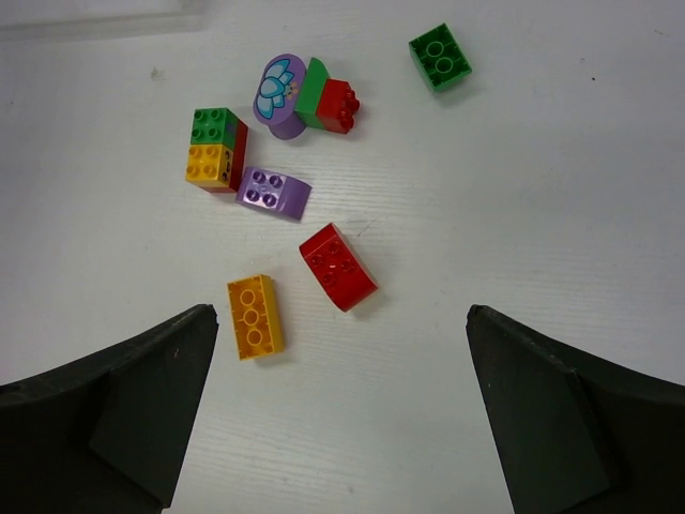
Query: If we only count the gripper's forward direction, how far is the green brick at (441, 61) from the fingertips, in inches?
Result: Around 9.7 in
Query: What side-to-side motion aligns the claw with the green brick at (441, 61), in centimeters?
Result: Right by 7.8 cm
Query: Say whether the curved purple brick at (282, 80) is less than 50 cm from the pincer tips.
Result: Yes
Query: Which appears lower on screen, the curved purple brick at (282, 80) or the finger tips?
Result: The finger tips
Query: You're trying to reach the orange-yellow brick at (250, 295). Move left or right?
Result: Left
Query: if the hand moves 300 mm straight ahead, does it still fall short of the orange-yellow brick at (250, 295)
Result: No
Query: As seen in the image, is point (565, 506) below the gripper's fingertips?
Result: Yes
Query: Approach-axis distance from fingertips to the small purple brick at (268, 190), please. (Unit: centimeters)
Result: Around 18.6 cm
